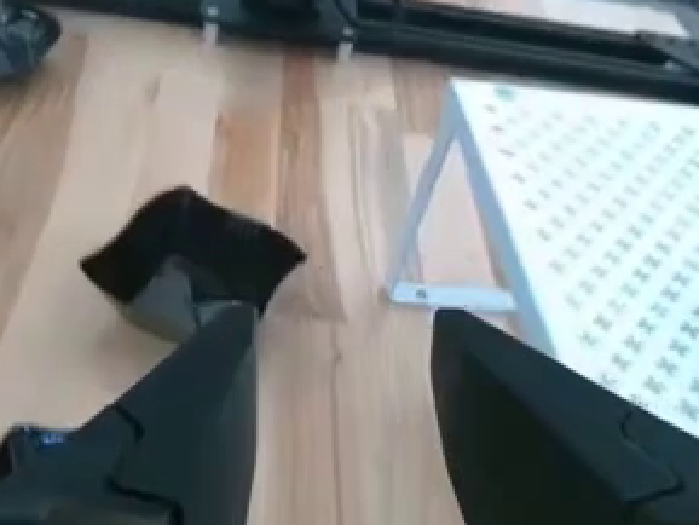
**Give me the depth of the point at (417, 252). I need it in m.**
The point at (417, 252) appears at a camera distance of 0.481 m.

**Can you tell if the point at (100, 95) is closer to the camera than the point at (13, 383)? True or false?**
False.

**Find the distance between the point at (654, 320) and the camera. I need it in m.**
The z-distance from the camera to the point at (654, 320) is 0.276 m.

**how far apart the point at (654, 320) and the point at (30, 412)
I need it in m.**
The point at (654, 320) and the point at (30, 412) are 0.259 m apart.

**Say which is nearer to the lens: the point at (313, 90) or the point at (596, 30).**
In the depth comparison of the point at (313, 90) and the point at (596, 30), the closer one is the point at (313, 90).

**what depth is the point at (30, 412) at
I need it in m.**
The point at (30, 412) appears at a camera distance of 0.346 m.

